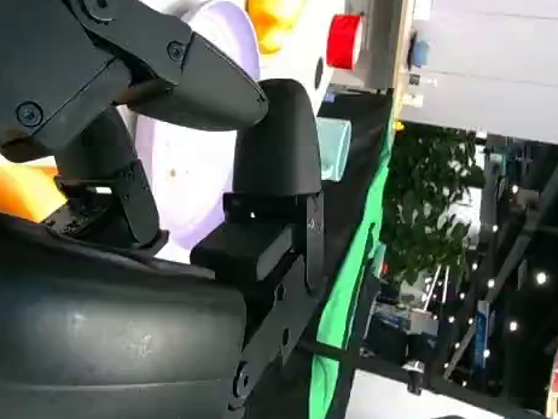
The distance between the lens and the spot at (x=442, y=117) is 9.1 feet.
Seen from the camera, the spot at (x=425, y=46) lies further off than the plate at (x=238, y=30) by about 6.8 feet.
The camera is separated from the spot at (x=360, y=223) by 3.6 feet.
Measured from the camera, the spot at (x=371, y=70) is 8.2 feet away.
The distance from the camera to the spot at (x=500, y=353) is 16.5 feet.
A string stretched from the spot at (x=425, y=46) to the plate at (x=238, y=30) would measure 7.6 feet.
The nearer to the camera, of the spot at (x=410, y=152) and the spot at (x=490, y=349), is the spot at (x=410, y=152).
